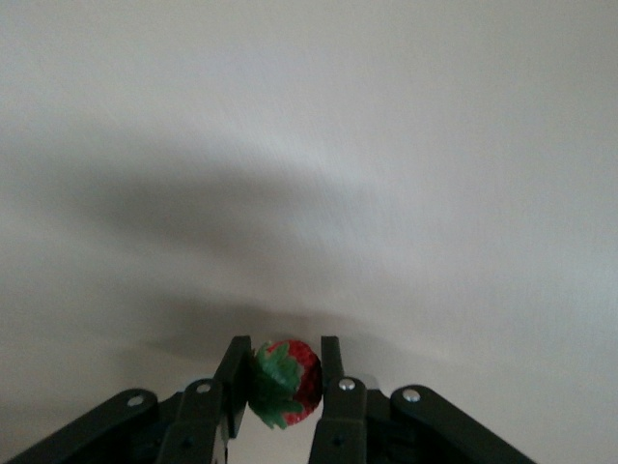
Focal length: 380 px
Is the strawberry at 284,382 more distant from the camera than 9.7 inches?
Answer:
No
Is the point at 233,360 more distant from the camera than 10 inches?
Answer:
No
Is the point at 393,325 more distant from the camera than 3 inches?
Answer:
Yes
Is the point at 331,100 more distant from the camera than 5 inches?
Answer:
Yes
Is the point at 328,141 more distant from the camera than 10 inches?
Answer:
No
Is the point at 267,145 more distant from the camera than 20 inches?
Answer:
No
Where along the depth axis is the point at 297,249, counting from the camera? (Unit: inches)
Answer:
Roughly 6.9 inches
